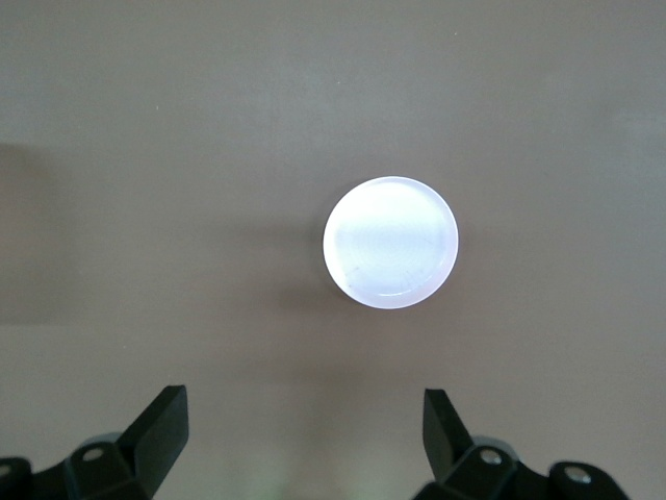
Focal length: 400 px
how much sideways and how much vertical for the gripper to target the white plate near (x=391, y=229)
Measure in cm. Don't use digits.
Right: nine centimetres, then up: four centimetres.
Say the depth of the white plate. Measure in cm. Don't use digits.
Fifty-six centimetres.
